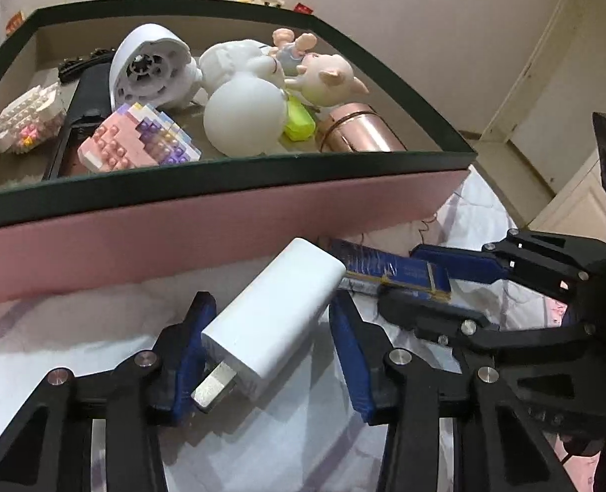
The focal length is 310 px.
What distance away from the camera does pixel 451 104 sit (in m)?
1.96

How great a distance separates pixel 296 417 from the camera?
0.345 feet

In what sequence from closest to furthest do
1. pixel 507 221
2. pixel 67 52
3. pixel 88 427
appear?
pixel 88 427, pixel 67 52, pixel 507 221

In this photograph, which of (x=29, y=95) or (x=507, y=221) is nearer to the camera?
(x=29, y=95)

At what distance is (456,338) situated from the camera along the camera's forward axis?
11.2 centimetres

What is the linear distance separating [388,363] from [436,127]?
172mm

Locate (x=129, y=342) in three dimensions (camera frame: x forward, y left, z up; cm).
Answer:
(9.8, 6.4, -3.8)

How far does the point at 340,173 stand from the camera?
4.52 inches

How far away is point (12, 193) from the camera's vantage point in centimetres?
5.3

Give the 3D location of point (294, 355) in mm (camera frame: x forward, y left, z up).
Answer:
(120, 3, -45)

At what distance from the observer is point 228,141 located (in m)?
0.14

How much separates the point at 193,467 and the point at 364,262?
114 millimetres

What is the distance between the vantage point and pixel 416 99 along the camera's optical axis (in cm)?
19.4

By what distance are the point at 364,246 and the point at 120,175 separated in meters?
0.12

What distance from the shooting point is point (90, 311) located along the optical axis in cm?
9.6

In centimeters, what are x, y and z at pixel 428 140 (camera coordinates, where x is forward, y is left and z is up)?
(19.5, -9.0, 7.2)

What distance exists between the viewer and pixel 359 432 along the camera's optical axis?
108mm

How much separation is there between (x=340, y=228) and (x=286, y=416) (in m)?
0.09

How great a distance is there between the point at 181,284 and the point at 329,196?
0.231ft

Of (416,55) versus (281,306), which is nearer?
(281,306)

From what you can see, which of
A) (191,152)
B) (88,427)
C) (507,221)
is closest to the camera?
(88,427)

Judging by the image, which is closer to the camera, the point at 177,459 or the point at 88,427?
the point at 88,427

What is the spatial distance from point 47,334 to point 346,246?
137mm
